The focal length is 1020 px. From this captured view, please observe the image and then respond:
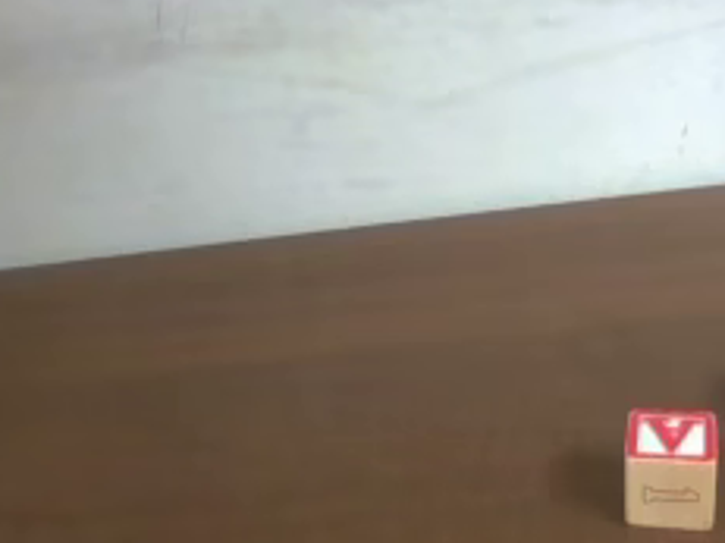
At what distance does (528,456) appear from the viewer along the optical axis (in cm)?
40.7

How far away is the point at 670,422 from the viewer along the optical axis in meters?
0.36

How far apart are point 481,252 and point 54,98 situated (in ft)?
0.89

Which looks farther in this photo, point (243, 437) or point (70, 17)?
point (70, 17)

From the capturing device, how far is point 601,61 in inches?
23.56

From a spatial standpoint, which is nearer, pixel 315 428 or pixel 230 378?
pixel 315 428

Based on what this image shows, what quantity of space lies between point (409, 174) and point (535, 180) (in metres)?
0.08

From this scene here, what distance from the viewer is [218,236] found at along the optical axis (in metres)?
0.65

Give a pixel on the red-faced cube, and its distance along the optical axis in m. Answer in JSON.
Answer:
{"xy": [673, 466], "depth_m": 0.344}

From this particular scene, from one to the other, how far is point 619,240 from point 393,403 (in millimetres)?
191

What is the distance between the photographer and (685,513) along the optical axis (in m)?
0.35

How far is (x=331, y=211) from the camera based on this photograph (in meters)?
0.64

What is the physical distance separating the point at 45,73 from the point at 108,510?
1.004 feet

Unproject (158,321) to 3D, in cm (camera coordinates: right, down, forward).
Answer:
(-11.3, 2.8, 56.3)

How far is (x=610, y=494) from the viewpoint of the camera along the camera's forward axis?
378 millimetres

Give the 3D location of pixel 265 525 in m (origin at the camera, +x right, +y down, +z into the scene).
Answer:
(-0.038, 0.099, 0.389)

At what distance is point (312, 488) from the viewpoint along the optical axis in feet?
1.33
